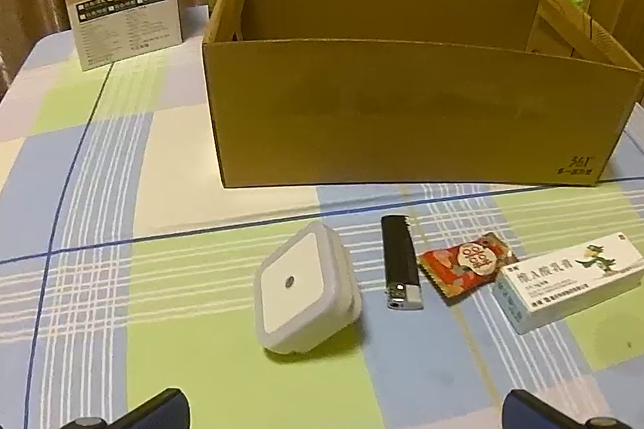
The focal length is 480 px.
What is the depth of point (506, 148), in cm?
36.4
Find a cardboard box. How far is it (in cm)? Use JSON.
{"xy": [344, 67], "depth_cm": 29.2}
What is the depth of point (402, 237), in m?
0.345
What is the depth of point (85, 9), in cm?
42.5
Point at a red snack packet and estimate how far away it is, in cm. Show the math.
Location: (457, 270)
Endpoints: (459, 244), (479, 285)
Apparent size = sqrt((479 - 459)^2 + (285 - 244)^2) = 46 px
Actual size: about 3.2 cm
Depth = focal length * actual size / apparent size = 480 * 3.2 / 46 = 33.4 cm
